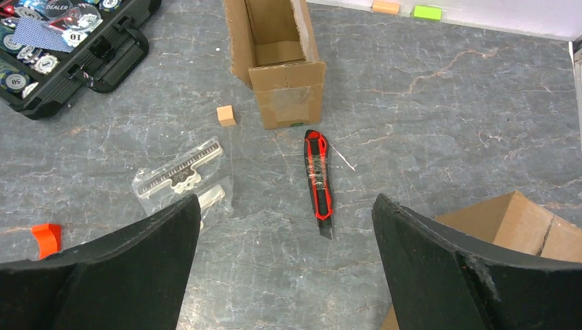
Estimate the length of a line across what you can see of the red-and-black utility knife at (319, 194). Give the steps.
Real size ≈ 16.2 cm
Edges: (315, 131), (322, 235)
Apparent size = √((322 − 315)² + (235 − 131)²) = 104 px
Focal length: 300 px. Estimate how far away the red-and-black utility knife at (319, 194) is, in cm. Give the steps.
Depth = focal length × real size ÷ apparent size = 300 × 16.2 ÷ 104 = 46.7 cm
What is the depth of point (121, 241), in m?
0.086
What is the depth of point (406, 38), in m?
0.552
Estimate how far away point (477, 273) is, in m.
0.066
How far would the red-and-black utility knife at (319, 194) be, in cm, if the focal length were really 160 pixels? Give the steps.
Depth = focal length × real size ÷ apparent size = 160 × 16.2 ÷ 104 = 24.9 cm
